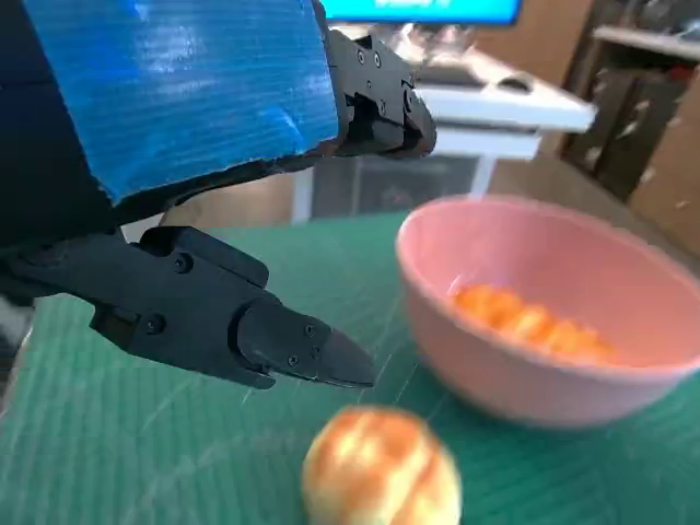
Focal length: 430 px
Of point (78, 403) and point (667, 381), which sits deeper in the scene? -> Point (78, 403).
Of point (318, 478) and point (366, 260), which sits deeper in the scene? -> Point (366, 260).
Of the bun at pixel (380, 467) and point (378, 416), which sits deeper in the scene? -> Point (378, 416).
